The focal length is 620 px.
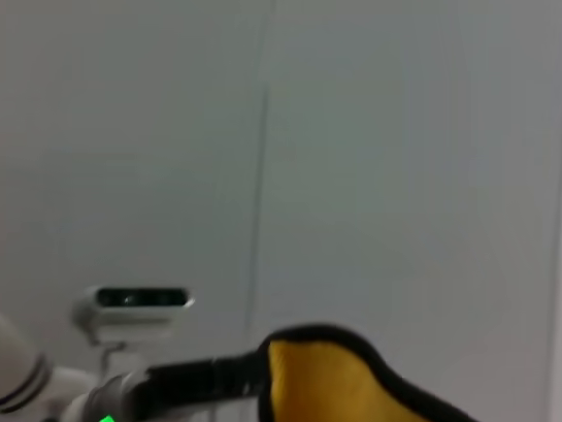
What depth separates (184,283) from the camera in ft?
2.480

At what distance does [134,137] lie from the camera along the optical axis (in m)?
0.729

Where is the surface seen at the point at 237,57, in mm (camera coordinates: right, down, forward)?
(-52, -183, 740)

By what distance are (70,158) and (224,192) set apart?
18.1 centimetres

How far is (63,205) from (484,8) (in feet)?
1.857

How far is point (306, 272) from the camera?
0.782 metres

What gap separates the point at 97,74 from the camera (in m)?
0.715

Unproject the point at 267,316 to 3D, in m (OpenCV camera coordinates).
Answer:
(-0.017, 0.131, 0.780)

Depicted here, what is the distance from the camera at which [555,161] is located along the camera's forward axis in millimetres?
818

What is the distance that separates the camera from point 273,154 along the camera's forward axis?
760 millimetres

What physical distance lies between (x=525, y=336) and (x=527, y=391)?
7.4 cm

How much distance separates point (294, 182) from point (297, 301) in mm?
150

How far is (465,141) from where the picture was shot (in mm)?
798

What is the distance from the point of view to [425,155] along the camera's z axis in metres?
0.792
